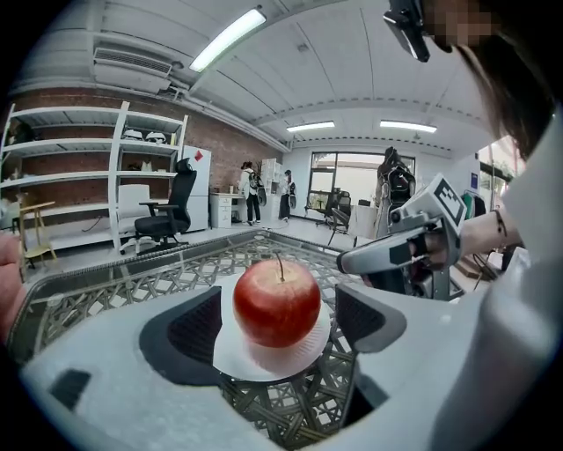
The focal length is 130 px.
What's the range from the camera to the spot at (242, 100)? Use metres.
2.35m.

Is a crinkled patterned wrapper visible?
No.

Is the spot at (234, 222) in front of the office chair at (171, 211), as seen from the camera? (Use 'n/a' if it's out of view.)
No.

